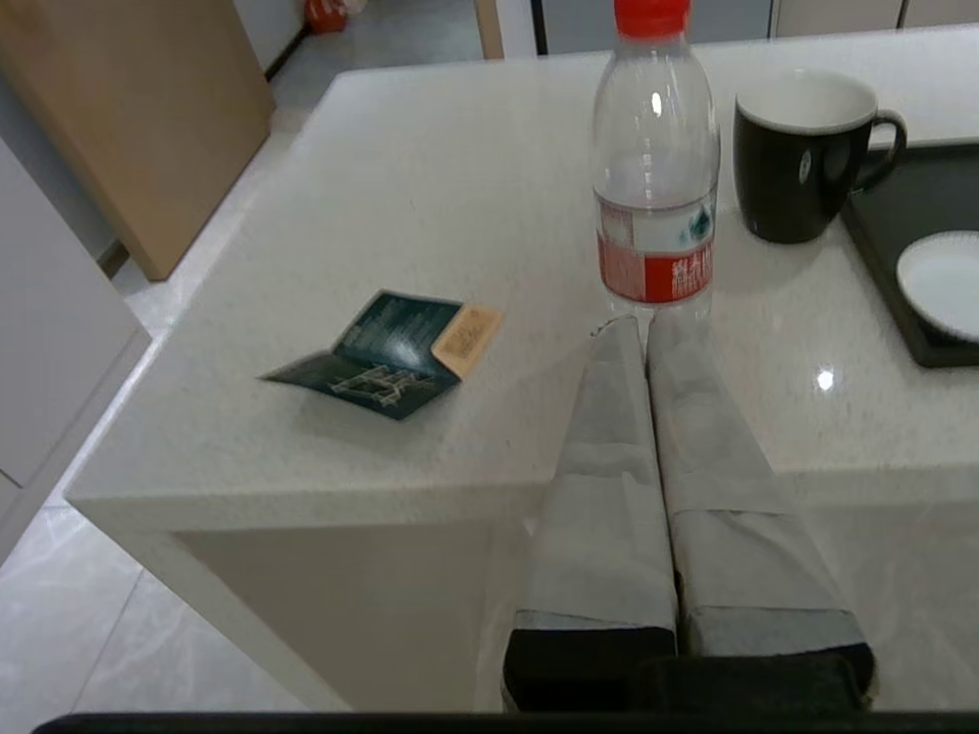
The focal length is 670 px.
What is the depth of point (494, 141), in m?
0.642
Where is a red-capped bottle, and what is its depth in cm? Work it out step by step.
Position in the image: (655, 174)
Endpoints: (589, 152), (720, 152)
Size in pixels = 720 - 589 = 131 px
Physical size ~ 6.3 cm
Depth = focal length * physical size / size in pixels = 670 * 6.3 / 131 = 32.2 cm
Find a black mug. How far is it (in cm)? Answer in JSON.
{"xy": [801, 153], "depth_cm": 42.3}
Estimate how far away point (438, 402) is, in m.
0.404
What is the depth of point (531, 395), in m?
0.403
